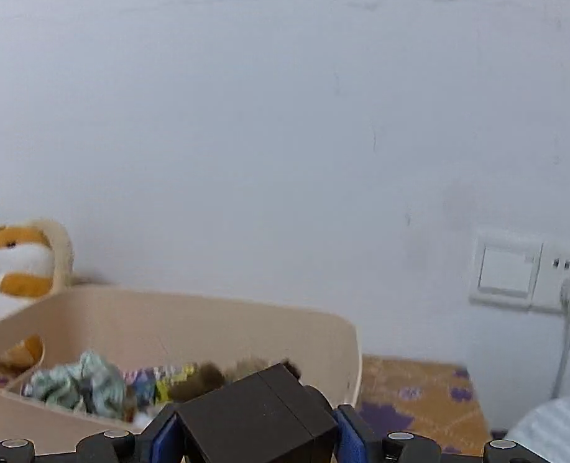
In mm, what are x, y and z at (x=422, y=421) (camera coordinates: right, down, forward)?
(145, 190, 434)

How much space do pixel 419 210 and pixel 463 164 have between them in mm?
79

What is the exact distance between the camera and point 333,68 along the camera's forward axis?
52.8cm

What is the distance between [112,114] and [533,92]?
20.96 inches

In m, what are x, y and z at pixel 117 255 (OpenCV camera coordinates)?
(-0.231, 0.029, 0.616)

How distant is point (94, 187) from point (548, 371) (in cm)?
67.8

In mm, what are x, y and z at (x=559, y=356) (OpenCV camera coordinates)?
(382, 155, 542)

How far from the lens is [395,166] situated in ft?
1.767

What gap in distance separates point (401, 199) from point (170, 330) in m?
0.305

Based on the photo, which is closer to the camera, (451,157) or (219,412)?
(219,412)

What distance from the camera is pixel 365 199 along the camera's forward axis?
21.72 inches

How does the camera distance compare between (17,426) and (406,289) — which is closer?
(17,426)

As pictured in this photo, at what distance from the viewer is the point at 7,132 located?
0.608 m

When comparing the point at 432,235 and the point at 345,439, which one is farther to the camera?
the point at 432,235

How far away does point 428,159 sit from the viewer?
53.1 centimetres

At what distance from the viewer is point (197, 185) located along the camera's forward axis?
580mm

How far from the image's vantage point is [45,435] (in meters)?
0.235

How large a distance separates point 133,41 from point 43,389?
45.1 cm

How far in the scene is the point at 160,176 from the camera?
0.586 metres

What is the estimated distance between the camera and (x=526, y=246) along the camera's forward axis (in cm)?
52.4

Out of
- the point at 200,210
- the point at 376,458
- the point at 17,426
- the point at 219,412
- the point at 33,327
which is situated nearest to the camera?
the point at 376,458

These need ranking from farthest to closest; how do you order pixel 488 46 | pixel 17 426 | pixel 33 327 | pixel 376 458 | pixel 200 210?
pixel 200 210 → pixel 488 46 → pixel 33 327 → pixel 17 426 → pixel 376 458
